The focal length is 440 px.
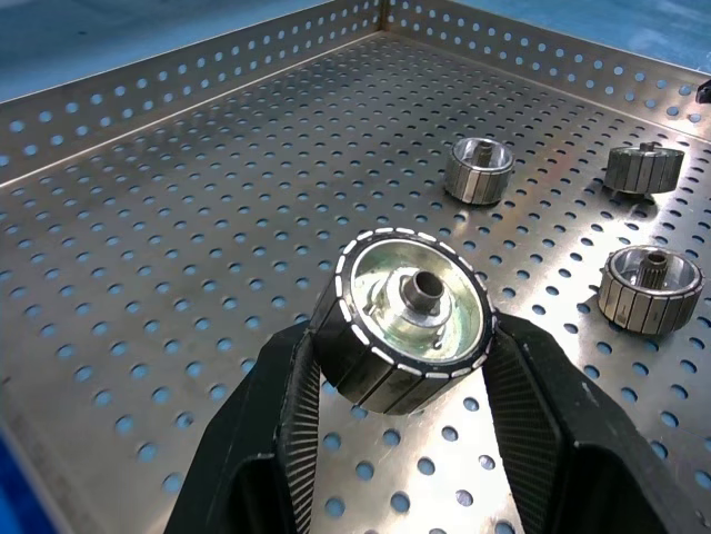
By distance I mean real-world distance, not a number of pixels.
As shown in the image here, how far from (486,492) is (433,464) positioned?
0.062 feet

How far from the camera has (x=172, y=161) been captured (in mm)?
269

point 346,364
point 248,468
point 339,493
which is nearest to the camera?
point 248,468

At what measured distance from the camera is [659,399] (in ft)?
0.568

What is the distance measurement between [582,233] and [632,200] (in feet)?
0.171

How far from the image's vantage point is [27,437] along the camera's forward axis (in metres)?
0.151

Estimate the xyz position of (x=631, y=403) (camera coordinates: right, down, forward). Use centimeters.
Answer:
(10.9, 5.3, 17.2)

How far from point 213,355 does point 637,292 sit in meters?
0.180

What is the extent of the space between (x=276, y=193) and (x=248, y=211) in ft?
0.069

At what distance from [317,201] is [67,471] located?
0.165m

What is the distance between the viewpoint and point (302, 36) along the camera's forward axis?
14.16 inches

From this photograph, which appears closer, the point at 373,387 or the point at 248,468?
the point at 248,468

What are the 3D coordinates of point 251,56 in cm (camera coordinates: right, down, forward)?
(-8.0, -16.3, 33.4)

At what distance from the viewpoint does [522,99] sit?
348 millimetres

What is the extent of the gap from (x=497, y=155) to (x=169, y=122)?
0.718ft

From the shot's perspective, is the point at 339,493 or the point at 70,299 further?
the point at 70,299

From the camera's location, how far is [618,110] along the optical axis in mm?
345

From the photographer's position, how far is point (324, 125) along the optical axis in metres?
0.304

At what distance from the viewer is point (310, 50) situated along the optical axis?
37.3 centimetres

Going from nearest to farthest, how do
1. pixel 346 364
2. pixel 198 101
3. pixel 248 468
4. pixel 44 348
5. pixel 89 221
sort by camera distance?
pixel 248 468
pixel 346 364
pixel 44 348
pixel 89 221
pixel 198 101

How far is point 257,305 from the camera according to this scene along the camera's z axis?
19.7cm

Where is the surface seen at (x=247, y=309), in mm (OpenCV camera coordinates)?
(-48, 18, 195)

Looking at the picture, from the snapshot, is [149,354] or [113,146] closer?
[149,354]
